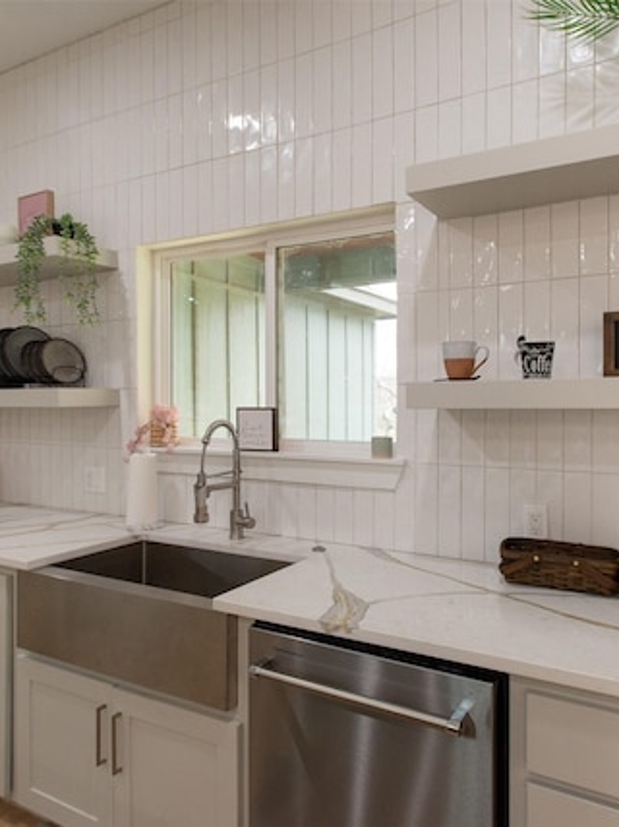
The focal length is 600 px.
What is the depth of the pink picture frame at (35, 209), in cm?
257.0
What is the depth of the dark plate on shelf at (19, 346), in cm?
256.1
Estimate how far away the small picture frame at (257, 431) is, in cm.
217.4
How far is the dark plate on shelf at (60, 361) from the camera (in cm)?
249.4
